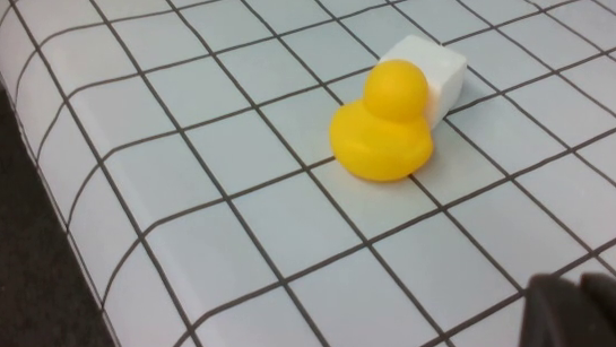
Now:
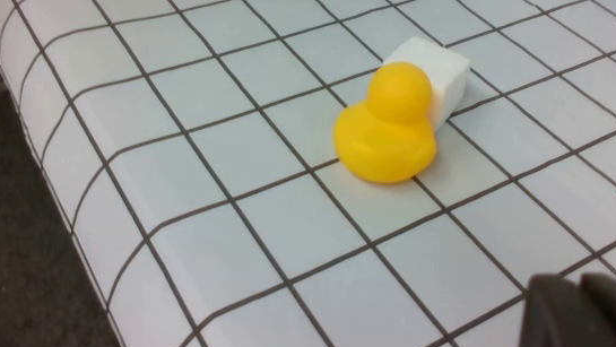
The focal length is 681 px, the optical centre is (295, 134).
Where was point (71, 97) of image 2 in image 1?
[67, 95]
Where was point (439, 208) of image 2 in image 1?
[435, 206]
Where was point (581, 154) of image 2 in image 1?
[578, 152]
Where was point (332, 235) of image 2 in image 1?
[328, 234]
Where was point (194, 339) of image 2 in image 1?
[189, 338]
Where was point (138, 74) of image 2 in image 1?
[134, 72]
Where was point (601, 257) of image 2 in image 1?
[598, 255]
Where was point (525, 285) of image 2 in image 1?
[523, 285]
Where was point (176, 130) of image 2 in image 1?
[172, 128]
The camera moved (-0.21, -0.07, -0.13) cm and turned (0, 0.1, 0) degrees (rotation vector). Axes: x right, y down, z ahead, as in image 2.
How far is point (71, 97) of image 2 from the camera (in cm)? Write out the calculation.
In image 1: (67, 95)
Lens distortion: small
With the camera's turn undone = (67, 95) rotated by (0, -0.1, 0) degrees = (66, 95)
Shift in x = 66 − 71 = -5 px, too small to triangulate
Depth by eye ≈ 32.6 cm
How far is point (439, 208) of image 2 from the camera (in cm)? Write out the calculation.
In image 1: (435, 206)
Lens distortion: small
With the camera's turn undone = (435, 206) rotated by (0, -0.1, 0) degrees = (434, 206)
Shift in x = 434 − 439 = -5 px, too small to triangulate
Depth by eye ≈ 29.2 cm
